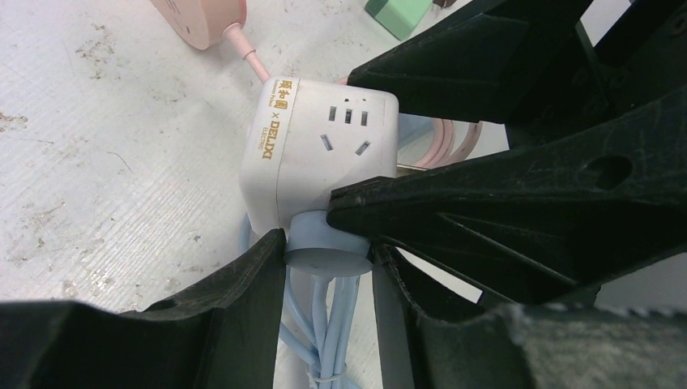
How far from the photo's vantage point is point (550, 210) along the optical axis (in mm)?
94

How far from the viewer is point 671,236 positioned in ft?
0.25

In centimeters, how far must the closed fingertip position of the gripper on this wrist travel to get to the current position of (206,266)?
12.6

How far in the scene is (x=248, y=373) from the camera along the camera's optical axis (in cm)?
8.7

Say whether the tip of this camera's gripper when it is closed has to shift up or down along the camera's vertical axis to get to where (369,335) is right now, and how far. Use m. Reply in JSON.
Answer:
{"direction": "down", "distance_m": 0.090}

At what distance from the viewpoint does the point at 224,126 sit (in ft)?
0.83

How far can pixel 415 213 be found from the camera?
4.22 inches

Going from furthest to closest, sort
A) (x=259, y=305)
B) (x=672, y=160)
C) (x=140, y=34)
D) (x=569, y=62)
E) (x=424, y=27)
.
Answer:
1. (x=424, y=27)
2. (x=140, y=34)
3. (x=569, y=62)
4. (x=259, y=305)
5. (x=672, y=160)

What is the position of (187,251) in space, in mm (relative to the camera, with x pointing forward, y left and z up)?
(234, 103, -35)

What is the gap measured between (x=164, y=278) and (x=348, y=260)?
0.15 metres

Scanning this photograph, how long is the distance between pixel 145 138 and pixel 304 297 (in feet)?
0.51

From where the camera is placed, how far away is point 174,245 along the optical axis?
0.23m

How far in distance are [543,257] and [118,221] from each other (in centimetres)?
23.3

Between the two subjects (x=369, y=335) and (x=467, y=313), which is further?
(x=369, y=335)

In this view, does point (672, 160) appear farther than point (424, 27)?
No

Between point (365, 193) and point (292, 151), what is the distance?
0.111 ft

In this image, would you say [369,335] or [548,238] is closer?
[548,238]

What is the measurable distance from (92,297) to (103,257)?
0.079ft

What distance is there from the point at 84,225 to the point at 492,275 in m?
0.23

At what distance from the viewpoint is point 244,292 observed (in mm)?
85

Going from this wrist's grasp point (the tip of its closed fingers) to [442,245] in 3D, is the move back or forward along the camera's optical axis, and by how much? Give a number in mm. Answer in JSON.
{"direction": "back", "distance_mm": 28}

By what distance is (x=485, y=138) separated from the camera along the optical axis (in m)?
0.34

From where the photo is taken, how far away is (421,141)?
0.32m

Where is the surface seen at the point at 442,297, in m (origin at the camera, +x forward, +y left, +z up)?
(0.079, -0.023, -0.022)

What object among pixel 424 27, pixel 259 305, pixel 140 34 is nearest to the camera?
pixel 259 305

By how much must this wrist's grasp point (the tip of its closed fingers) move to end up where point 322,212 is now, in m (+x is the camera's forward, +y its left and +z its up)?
(-0.019, 0.002, 0.012)

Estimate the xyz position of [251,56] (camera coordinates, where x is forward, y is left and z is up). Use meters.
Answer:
(0.227, 0.059, 0.093)
